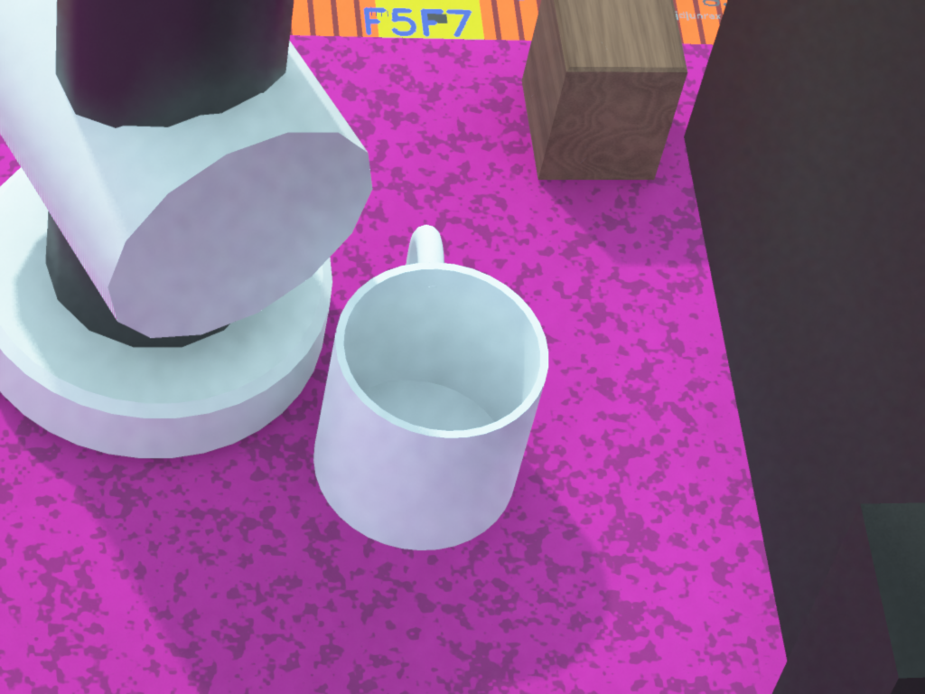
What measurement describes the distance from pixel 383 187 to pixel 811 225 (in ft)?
1.008

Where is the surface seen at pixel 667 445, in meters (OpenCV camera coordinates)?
(0.080, 0.039, 1.174)

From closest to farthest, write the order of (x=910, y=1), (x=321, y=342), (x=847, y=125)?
(x=910, y=1) < (x=847, y=125) < (x=321, y=342)

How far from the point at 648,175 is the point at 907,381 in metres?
0.392

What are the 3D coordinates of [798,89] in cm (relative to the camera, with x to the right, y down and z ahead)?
(10.9, -8.4, 97.3)

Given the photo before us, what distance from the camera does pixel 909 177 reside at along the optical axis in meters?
0.866

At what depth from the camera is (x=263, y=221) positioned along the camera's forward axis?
3.455 ft

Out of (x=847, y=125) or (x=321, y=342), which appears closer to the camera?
(x=847, y=125)

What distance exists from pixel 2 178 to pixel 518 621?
28.2 cm

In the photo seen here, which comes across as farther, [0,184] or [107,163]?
[0,184]

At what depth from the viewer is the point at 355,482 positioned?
1.109 meters

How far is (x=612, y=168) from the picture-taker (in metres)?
1.242

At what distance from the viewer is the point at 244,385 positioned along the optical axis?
112.0cm

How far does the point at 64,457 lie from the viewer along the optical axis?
113.1 cm

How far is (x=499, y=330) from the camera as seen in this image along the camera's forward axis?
1.127 m

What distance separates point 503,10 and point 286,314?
1211mm

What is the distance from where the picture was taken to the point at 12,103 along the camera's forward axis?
1.060 m

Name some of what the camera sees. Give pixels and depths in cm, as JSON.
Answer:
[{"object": "mug", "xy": [431, 378], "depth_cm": 116.8}]
